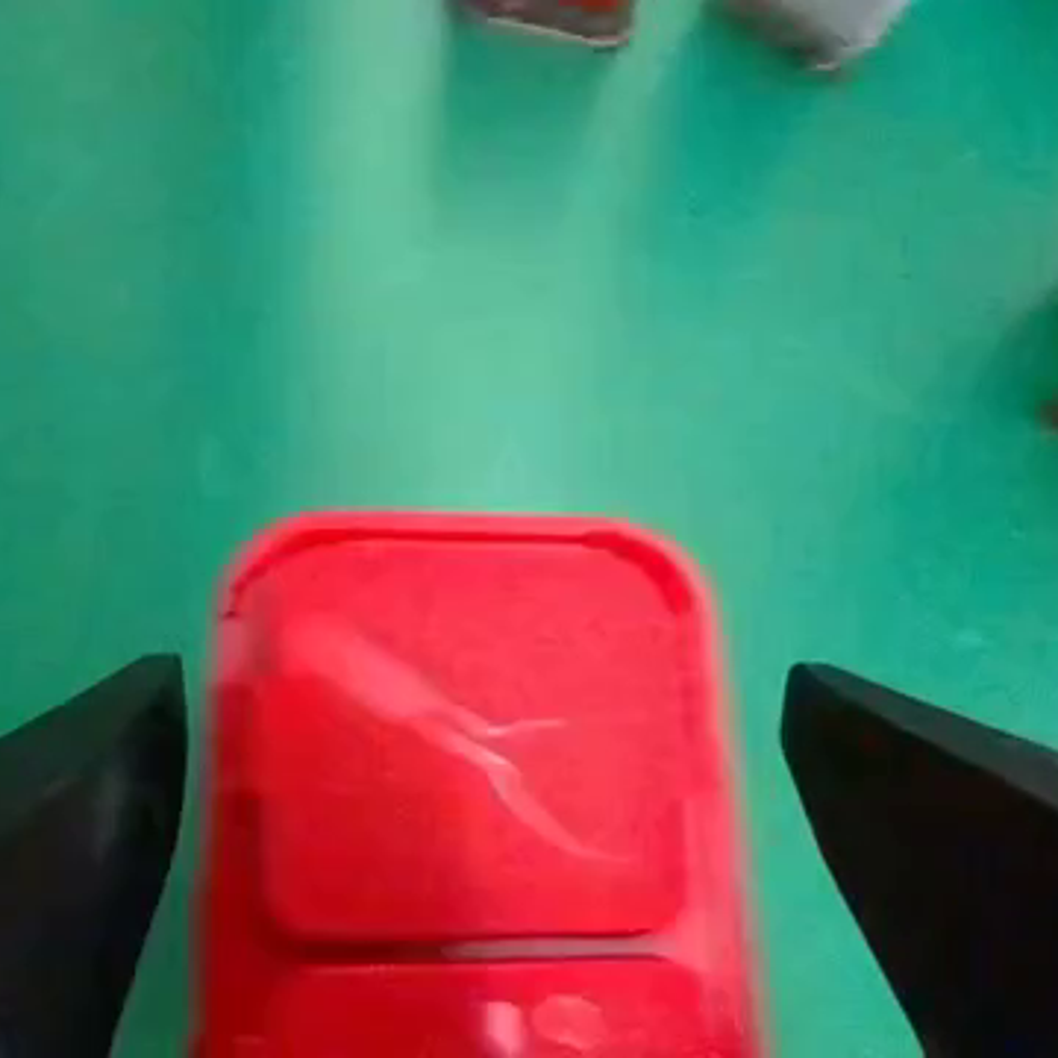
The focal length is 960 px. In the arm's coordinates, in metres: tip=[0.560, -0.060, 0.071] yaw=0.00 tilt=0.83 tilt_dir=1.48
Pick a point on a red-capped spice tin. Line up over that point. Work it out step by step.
Red-capped spice tin: pixel (465, 768)
Spot straight below the gripper: (496, 697)
Gap right in the picture: about -0.007 m
Gap up in the picture: about -0.013 m
Picture right, in the arm's axes = (cos(yaw), sin(yaw)) = (cos(0.00), sin(0.00)) = (1.000, 0.000)
Picture up, in the arm's axes = (-sin(yaw), cos(yaw)) = (0.000, 1.000)
Move = gap right * picture right + gap up * picture up = -0.007 * (1.000, 0.000) + (-0.013) * (0.000, 1.000) = (-0.007, -0.013) m
Target = tip + move = (0.560, -0.060) + (-0.007, -0.013) = (0.553, -0.073) m
Distance to move = sqrt((-0.007)^2 + (-0.013)^2) = 0.015 m
Lined up to begin with (within 0.02 m)? 0.015 < 0.02, so yes
